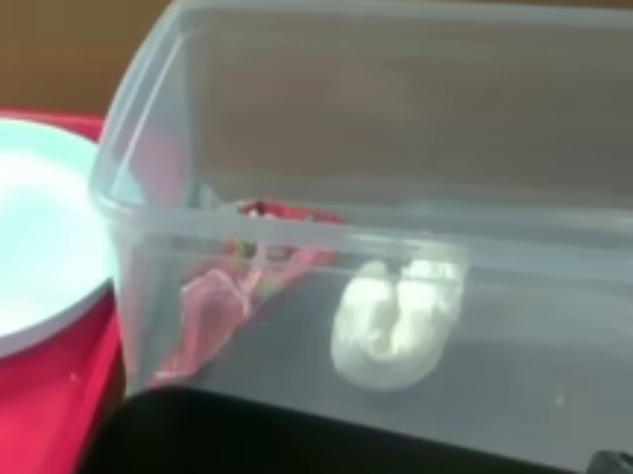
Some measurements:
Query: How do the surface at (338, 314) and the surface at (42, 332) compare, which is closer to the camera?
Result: Closer: the surface at (338, 314)
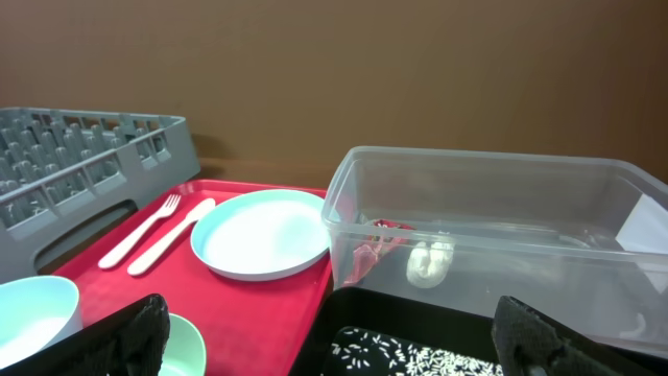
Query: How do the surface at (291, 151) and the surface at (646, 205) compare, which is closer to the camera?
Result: Closer: the surface at (646, 205)
